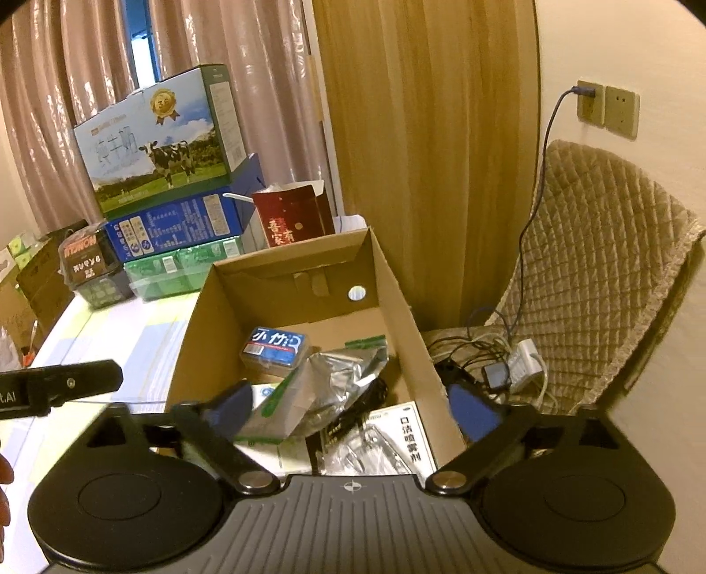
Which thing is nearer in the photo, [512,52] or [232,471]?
[232,471]

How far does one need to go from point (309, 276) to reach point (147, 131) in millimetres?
347

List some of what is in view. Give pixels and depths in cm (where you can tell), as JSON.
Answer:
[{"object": "green label", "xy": [344, 366], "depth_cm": 34.1}, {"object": "white leaflet", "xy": [407, 432], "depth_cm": 28.9}, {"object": "blue packet", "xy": [276, 346], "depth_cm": 40.0}, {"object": "quilted chair", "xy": [595, 266], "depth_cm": 48.2}, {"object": "open cardboard box", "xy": [287, 273], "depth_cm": 41.7}, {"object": "black cable", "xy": [373, 395]}]

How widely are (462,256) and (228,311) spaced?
0.631 m

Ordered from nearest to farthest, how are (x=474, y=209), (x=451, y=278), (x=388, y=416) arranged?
(x=388, y=416), (x=474, y=209), (x=451, y=278)

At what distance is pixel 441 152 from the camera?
65.6cm

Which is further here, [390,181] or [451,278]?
[451,278]

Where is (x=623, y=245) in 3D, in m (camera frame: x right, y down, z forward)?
(0.451, -0.098, 0.403)

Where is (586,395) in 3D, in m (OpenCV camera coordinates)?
(0.453, 0.173, 0.501)

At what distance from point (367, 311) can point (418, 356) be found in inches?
8.44

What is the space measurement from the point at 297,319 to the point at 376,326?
0.113 metres

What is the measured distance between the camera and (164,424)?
7.4 cm

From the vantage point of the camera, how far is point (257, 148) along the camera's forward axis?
4.503 ft

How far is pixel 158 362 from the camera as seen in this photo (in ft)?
1.491

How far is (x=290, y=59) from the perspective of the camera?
1120mm

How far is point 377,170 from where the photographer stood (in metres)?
0.671

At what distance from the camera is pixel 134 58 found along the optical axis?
93.1 centimetres

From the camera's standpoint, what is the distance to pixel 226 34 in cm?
100.9
